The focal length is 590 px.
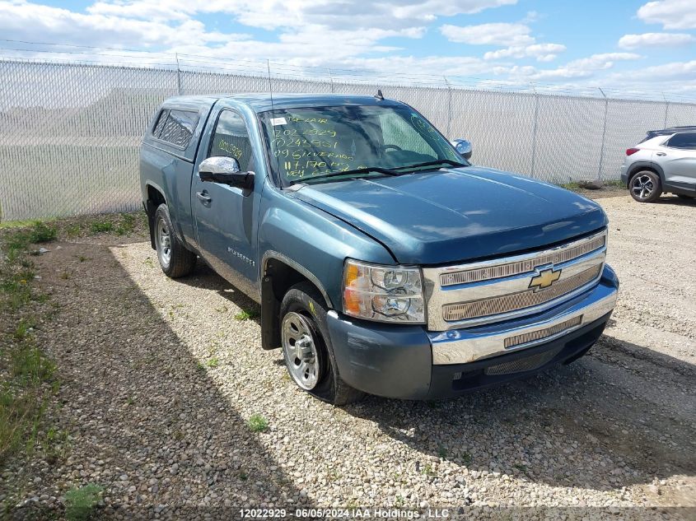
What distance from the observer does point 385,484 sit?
3.22 meters

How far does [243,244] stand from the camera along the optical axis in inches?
177

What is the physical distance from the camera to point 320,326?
356 centimetres

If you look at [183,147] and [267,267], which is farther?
[183,147]

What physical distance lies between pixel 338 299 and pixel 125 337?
2.72 m

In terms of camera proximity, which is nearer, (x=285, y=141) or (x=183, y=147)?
(x=285, y=141)

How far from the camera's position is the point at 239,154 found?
4715 mm

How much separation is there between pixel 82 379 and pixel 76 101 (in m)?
7.79

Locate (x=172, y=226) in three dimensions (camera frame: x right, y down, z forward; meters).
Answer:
(-1.84, -0.35, 6.20)

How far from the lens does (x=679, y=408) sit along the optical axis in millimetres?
3969

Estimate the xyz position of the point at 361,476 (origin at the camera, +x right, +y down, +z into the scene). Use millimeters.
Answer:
(73, 1199, 3293)

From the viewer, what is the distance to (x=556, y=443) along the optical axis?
3551mm

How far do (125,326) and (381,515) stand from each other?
135 inches

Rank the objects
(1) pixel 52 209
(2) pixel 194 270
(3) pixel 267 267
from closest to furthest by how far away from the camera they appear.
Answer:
(3) pixel 267 267 < (2) pixel 194 270 < (1) pixel 52 209

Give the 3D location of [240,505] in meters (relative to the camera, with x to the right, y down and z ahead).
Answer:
(-0.56, 1.27, 3.06)

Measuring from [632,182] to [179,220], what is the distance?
37.1 feet

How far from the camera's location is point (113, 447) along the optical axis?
3547mm

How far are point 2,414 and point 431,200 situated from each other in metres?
3.00

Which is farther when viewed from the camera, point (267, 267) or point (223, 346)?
point (223, 346)

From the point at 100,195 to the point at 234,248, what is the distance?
7.47 meters

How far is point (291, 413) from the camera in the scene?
391cm

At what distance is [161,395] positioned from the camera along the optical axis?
165 inches

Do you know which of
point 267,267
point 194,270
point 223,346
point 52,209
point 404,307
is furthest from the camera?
point 52,209
